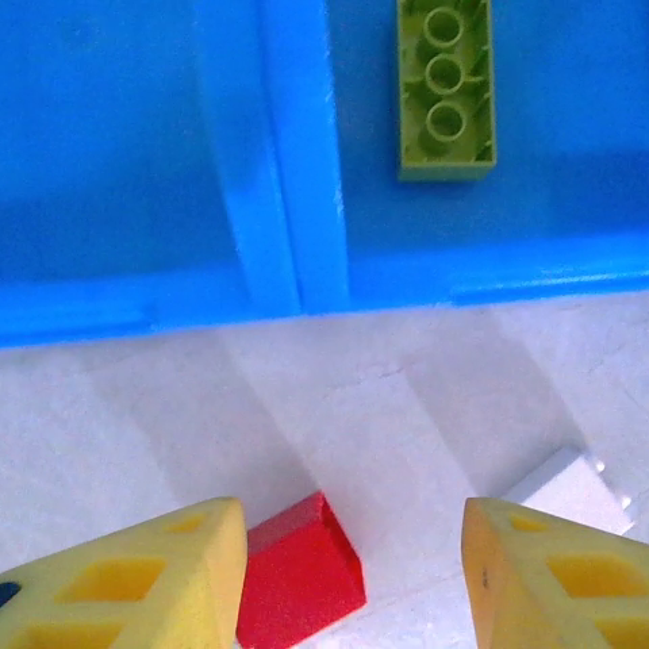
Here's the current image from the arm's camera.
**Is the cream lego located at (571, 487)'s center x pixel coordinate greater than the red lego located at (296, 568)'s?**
Yes

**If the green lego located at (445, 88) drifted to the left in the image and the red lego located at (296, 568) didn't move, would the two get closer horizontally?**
Yes

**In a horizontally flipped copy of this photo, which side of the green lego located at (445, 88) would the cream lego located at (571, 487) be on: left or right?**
Left

